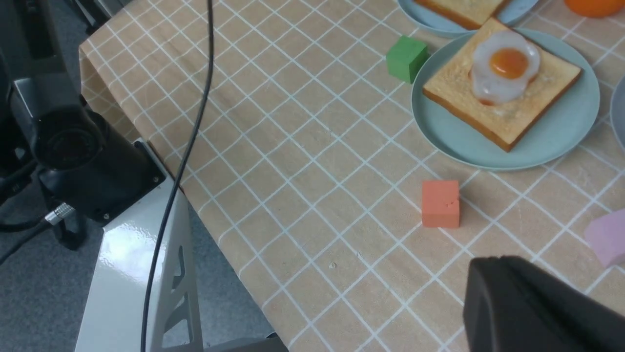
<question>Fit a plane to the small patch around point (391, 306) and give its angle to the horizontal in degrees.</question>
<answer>0 deg</answer>
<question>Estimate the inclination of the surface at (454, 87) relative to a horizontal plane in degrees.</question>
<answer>6 deg</answer>
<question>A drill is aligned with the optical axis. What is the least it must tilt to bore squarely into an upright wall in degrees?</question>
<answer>57 deg</answer>
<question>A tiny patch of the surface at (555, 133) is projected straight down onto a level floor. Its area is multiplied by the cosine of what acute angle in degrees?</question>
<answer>10 deg</answer>
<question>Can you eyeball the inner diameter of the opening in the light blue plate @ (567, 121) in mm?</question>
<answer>179 millimetres</answer>
